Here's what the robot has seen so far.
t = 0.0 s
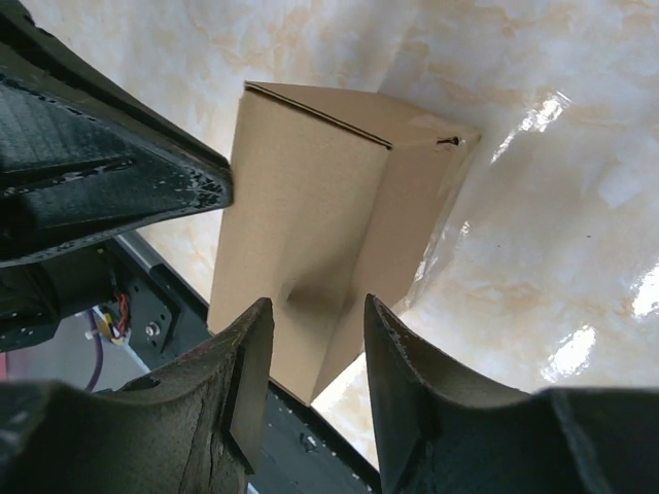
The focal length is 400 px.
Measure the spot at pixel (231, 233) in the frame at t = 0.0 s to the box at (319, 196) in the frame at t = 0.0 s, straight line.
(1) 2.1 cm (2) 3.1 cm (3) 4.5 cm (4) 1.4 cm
(3) 4.5 cm
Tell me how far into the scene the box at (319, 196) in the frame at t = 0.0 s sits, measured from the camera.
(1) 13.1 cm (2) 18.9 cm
(1) 13.1 cm
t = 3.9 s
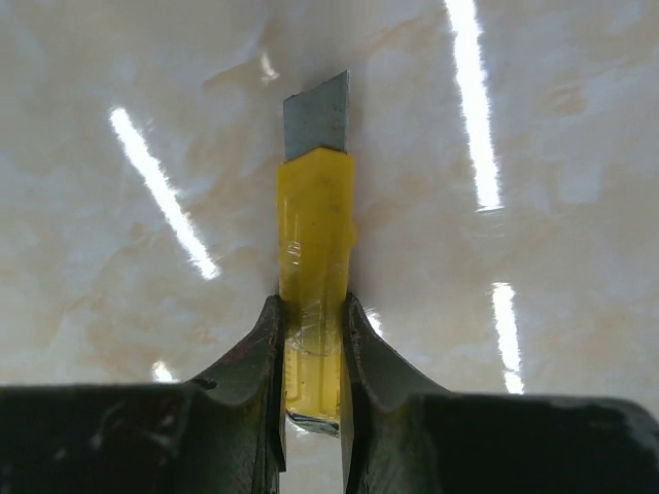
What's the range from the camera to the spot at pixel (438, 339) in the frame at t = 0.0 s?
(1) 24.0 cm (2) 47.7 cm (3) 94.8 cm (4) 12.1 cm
(1) 24.0 cm
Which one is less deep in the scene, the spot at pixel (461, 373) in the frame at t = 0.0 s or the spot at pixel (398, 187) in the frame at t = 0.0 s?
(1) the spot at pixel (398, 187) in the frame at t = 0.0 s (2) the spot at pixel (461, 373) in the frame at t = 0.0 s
(2) the spot at pixel (461, 373) in the frame at t = 0.0 s
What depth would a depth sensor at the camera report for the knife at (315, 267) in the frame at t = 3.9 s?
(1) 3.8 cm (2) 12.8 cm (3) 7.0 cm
(2) 12.8 cm
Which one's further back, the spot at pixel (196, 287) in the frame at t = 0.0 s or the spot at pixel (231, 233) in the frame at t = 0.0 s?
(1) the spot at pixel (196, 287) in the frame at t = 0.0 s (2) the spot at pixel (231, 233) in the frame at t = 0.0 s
(1) the spot at pixel (196, 287) in the frame at t = 0.0 s
